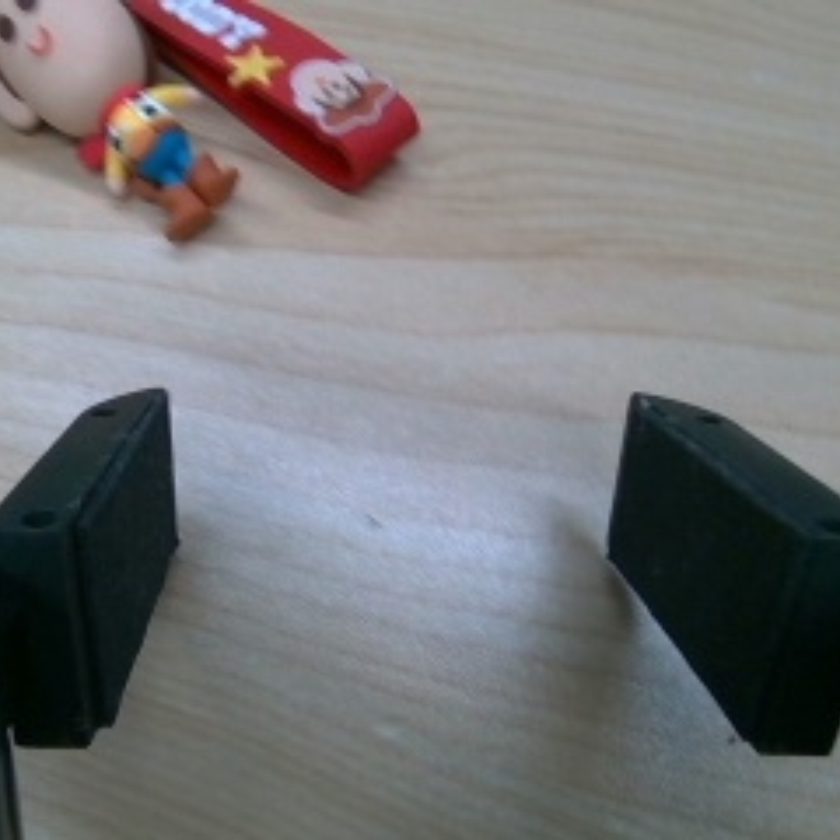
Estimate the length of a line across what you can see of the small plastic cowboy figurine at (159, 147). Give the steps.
Physical span ≈ 2.5 cm
Endpoints: (112, 100), (216, 204)
Span in the image = √((216 - 112)² + (204 - 100)²) = 147 px
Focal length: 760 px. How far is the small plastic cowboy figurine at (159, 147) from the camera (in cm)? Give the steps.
Depth = focal length · physical span / span in the image = 760 · 2.5 / 147 = 12.9 cm
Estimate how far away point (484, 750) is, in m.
0.098
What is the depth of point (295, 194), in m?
0.141
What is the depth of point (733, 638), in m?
0.073
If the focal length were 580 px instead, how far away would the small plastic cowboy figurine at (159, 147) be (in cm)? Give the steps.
Depth = focal length · physical span / span in the image = 580 · 2.5 / 147 = 9.9 cm
